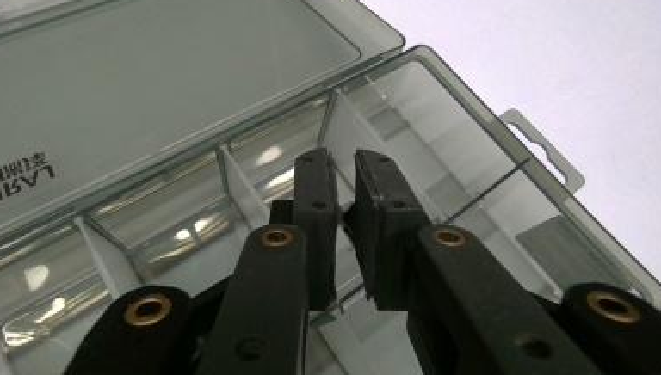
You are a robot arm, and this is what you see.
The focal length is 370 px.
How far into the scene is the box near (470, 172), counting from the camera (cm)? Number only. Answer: 17.3
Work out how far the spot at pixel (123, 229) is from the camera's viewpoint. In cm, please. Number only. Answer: 14.5
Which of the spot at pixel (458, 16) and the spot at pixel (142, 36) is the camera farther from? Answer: spot at pixel (458, 16)
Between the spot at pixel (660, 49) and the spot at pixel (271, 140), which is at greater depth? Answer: spot at pixel (660, 49)
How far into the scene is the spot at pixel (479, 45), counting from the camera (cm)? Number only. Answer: 22.6
